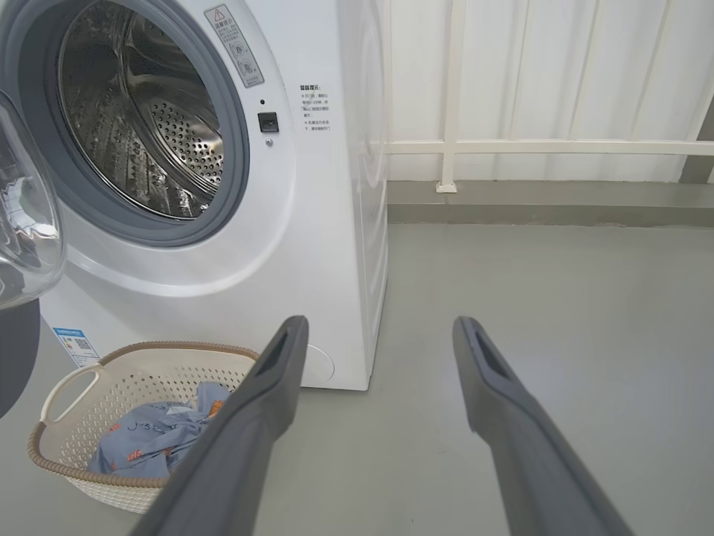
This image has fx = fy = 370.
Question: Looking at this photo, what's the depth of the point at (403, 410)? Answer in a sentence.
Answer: The distance from the camera to the point at (403, 410) is 23.9 inches.

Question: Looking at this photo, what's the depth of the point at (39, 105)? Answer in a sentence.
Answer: The distance from the camera to the point at (39, 105) is 18.9 inches.

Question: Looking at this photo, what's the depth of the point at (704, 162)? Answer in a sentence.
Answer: The distance from the camera to the point at (704, 162) is 45.5 inches.

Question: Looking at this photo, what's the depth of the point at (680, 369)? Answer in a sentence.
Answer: The distance from the camera to the point at (680, 369) is 24.6 inches.

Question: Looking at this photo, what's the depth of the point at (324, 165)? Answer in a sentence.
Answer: The distance from the camera to the point at (324, 165) is 16.5 inches.

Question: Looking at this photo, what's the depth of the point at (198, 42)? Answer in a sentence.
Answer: The distance from the camera to the point at (198, 42) is 15.2 inches.

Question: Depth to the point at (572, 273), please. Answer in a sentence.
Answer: The camera sees the point at (572, 273) at a depth of 35.7 inches.

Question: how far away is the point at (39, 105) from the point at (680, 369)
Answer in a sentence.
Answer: A straight line from the point at (680, 369) to the point at (39, 105) would be 42.8 inches long.

